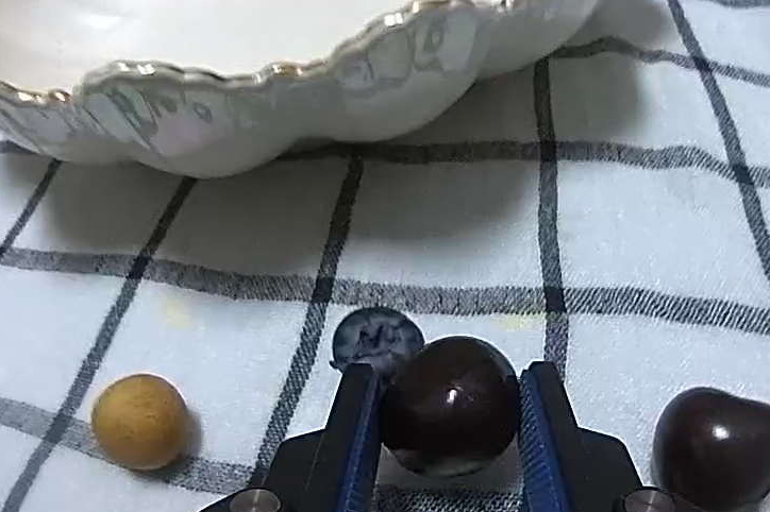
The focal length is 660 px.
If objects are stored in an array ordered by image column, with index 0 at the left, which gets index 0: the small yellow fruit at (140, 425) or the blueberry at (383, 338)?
the small yellow fruit
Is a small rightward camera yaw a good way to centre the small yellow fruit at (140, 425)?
no
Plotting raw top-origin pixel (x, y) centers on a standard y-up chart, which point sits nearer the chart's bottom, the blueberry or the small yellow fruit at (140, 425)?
the blueberry
